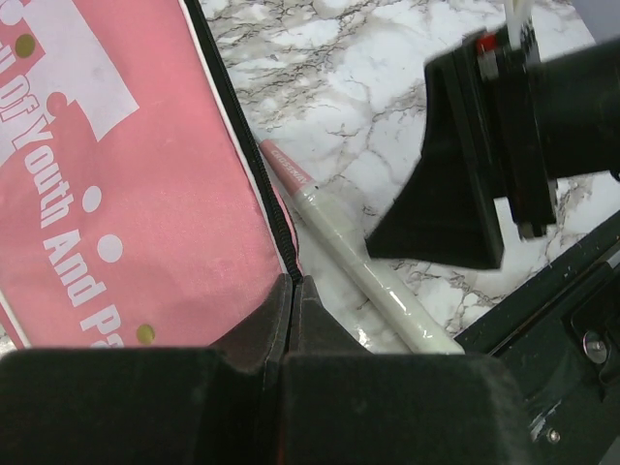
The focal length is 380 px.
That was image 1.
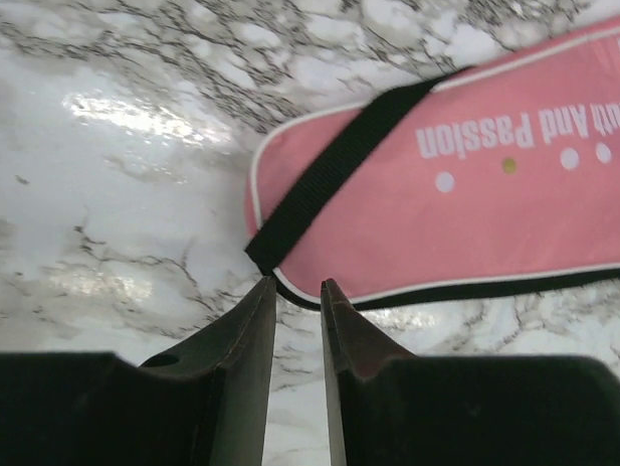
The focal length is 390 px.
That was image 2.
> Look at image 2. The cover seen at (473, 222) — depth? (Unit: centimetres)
20.7 cm
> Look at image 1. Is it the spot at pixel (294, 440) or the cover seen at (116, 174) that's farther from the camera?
the cover seen at (116, 174)
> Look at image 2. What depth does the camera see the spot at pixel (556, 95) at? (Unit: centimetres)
21.6 cm
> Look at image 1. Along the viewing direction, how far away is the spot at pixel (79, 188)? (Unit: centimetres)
17.5 cm
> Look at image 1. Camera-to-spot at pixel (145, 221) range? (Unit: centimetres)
16.9 cm
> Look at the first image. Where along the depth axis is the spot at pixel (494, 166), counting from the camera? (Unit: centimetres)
16.3 cm
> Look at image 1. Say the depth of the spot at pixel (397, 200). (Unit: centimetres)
20.4 cm
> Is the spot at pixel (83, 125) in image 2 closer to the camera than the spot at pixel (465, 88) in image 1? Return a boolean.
false
